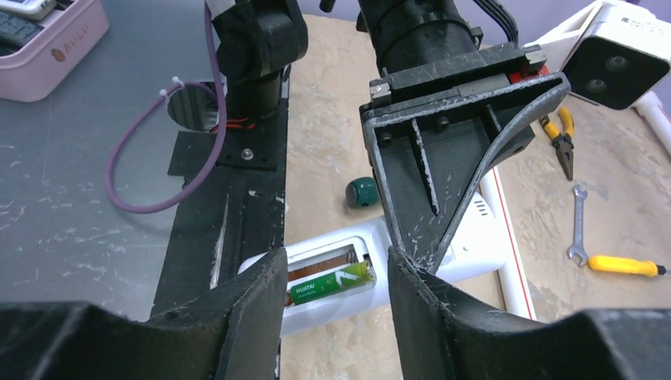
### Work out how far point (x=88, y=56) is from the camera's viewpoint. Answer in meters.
Point (x=88, y=56) sits about 0.443 m away.

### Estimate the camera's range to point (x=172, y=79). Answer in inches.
I'd say 17.3 in.

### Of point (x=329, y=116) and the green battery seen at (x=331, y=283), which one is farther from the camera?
Point (x=329, y=116).

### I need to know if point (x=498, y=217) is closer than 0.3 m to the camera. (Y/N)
N

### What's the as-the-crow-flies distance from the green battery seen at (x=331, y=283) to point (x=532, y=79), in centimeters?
About 13.9 cm.

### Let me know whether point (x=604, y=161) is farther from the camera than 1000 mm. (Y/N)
N

